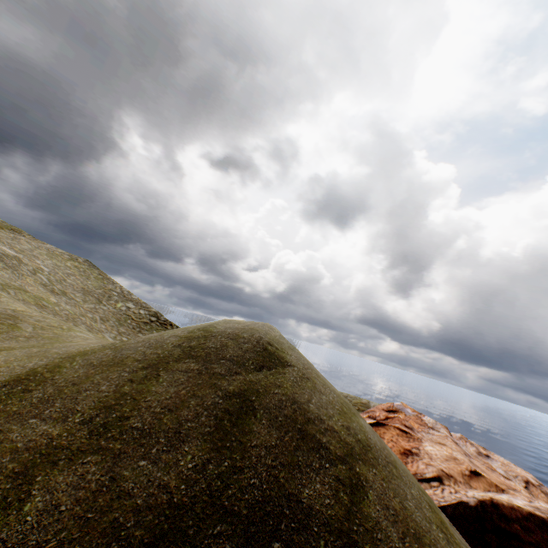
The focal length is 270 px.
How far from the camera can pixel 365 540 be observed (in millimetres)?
5402

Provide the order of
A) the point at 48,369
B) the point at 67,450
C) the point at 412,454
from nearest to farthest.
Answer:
the point at 67,450
the point at 48,369
the point at 412,454

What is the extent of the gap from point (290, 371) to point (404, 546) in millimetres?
4755

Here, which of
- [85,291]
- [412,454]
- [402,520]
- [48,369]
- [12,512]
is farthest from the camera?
[85,291]

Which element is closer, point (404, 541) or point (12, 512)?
point (12, 512)

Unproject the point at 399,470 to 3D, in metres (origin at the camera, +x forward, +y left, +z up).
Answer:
(8.36, -3.83, -6.00)

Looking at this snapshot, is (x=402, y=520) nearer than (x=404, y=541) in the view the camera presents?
No

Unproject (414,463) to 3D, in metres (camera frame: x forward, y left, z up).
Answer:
(14.54, -7.47, -10.06)

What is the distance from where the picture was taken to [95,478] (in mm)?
5309

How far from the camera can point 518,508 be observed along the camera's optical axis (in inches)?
462

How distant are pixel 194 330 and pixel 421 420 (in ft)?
76.0

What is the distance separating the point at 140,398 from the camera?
718cm

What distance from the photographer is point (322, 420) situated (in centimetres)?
767

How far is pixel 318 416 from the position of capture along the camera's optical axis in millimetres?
7750

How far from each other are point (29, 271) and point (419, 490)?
1275 inches

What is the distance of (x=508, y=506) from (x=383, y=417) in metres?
9.00

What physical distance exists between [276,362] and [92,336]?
40.3 feet

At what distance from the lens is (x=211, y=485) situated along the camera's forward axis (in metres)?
5.50

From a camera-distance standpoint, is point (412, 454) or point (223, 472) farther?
point (412, 454)

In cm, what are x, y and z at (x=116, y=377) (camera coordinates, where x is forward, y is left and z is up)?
(789, 455, -297)

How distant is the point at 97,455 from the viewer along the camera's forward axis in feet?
18.8

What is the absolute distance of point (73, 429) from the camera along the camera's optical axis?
6219mm

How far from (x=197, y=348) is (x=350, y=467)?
5663mm
